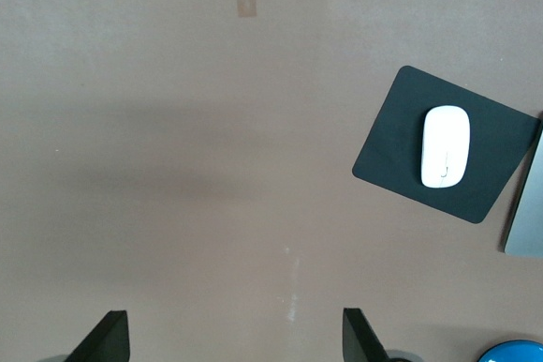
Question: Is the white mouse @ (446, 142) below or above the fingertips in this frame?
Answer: above

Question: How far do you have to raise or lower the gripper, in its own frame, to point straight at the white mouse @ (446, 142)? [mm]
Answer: up 82 millimeters

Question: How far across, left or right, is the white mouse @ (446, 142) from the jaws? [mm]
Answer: right 252 millimeters

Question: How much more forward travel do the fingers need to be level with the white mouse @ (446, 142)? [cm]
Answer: approx. 31.6 centimeters

